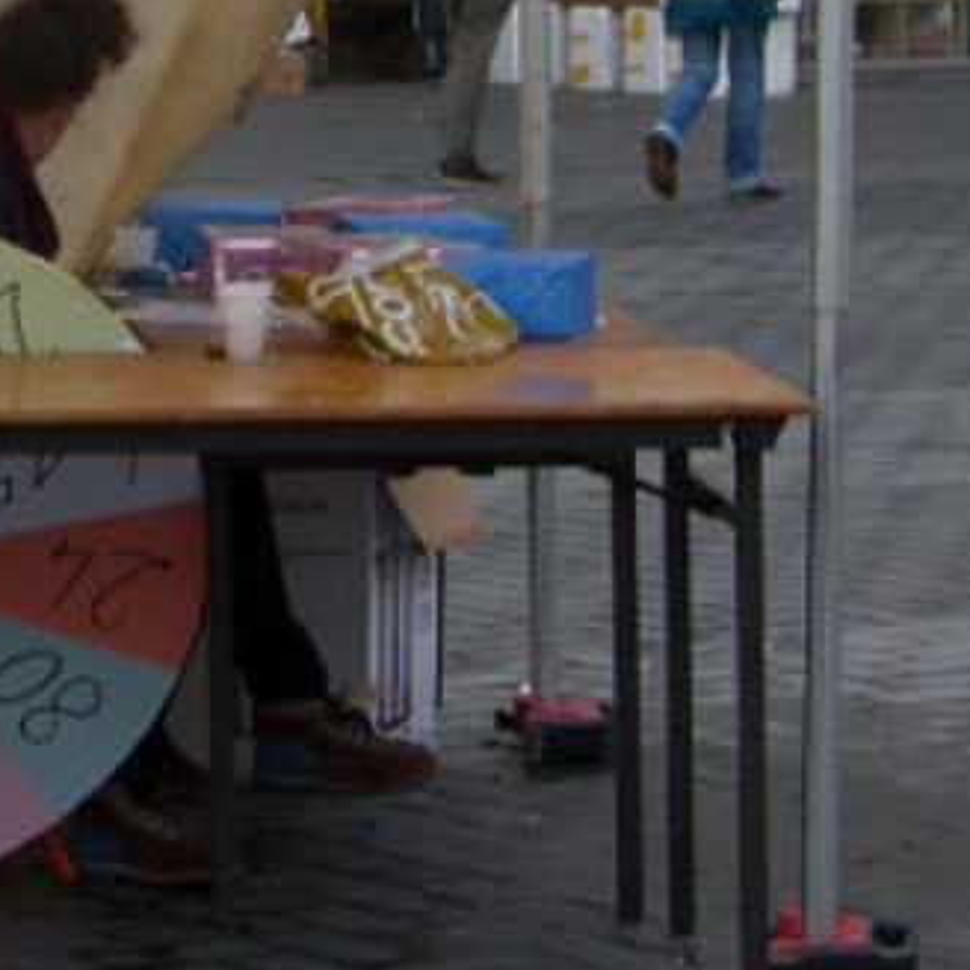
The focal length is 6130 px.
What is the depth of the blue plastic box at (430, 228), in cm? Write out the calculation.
Edge pixels: (330, 230), (508, 230)
Actual span ≈ 26.9 cm
Apparent span = 508 − 330 = 178 px
Distance = focal length × actual span ÷ apparent span = 6130 × 26.9 ÷ 178 = 926.4 cm
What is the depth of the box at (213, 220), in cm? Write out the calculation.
Edge pixels: (144, 220), (284, 220)
Actual span ≈ 22.0 cm
Apparent span = 284 − 144 = 140 px
Distance = focal length × actual span ÷ apparent span = 6130 × 22.0 ÷ 140 = 963.3 cm
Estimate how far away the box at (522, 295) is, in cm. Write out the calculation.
Edge pixels: (449, 266), (597, 266)
Actual span ≈ 20.8 cm
Apparent span = 597 − 449 = 148 px
Distance = focal length × actual span ÷ apparent span = 6130 × 20.8 ÷ 148 = 861.5 cm
